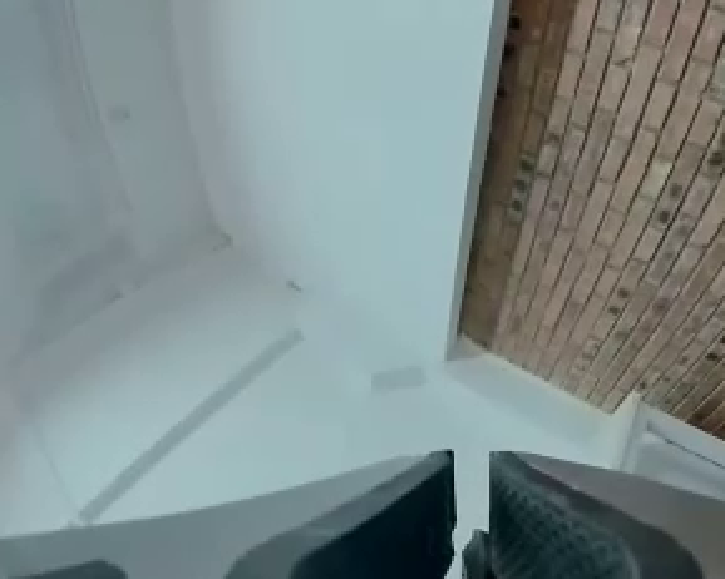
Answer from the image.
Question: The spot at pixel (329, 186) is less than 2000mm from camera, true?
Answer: yes

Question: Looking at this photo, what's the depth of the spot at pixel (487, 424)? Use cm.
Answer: That's 131.9cm.

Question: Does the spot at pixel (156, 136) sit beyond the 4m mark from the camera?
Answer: no

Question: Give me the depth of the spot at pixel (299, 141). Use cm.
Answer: It's 135.0cm away.

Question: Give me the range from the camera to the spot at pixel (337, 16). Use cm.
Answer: Maybe 93.0cm.

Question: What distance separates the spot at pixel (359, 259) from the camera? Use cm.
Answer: Around 149.3cm.

